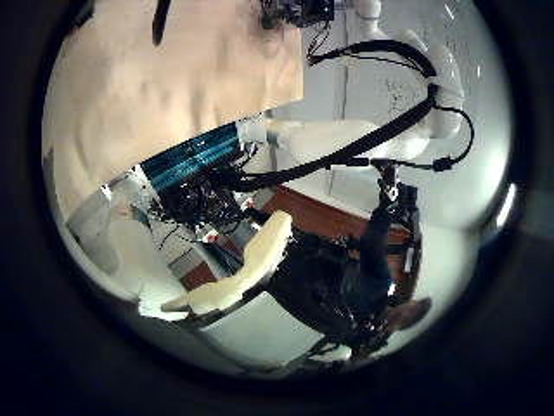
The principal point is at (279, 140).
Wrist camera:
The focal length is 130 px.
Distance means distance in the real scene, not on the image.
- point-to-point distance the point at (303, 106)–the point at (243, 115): 954 mm
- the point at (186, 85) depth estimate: 249 mm
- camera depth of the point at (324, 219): 1237 mm
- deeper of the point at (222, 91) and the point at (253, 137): the point at (253, 137)
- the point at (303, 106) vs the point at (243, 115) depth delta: 846 mm
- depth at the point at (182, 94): 248 mm
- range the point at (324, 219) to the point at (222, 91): 1487 mm
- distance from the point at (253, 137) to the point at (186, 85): 255 mm
